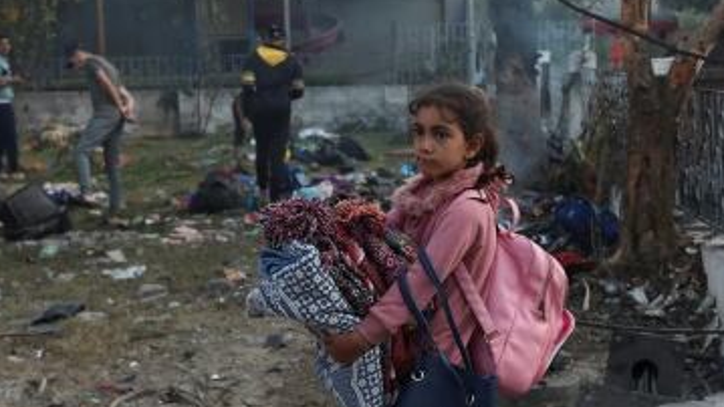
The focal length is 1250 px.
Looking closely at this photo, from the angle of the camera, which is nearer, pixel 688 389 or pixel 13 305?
pixel 688 389

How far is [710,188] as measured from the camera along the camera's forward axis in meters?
7.61

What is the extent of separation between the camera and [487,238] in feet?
9.65

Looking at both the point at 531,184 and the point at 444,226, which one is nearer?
the point at 444,226

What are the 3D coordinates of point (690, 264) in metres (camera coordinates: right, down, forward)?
(2.02, 0.38, 7.59)

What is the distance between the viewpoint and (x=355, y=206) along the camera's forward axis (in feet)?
9.65

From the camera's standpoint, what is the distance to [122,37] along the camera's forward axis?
87.7 feet

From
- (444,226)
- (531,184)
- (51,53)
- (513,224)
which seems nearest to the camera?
(444,226)

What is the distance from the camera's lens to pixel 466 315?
2951 millimetres

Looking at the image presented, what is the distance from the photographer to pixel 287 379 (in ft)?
19.4

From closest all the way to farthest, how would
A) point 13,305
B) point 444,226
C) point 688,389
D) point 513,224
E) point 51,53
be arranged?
point 444,226, point 513,224, point 688,389, point 13,305, point 51,53

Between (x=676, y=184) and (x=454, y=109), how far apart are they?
17.9ft

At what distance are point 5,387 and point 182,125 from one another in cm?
1577

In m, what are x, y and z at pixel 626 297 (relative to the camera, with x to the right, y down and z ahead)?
(1.58, 0.56, 7.37)

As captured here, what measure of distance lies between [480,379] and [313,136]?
15408 millimetres

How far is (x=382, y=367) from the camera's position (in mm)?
2887

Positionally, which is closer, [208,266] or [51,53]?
[208,266]

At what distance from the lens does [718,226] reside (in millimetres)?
7521

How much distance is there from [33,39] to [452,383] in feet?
69.3

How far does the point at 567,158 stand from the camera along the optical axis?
11.1 m

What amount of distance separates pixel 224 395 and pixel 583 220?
344cm

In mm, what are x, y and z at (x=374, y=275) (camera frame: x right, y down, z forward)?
(28, 166, 2875)

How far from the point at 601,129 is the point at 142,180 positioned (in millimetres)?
6335
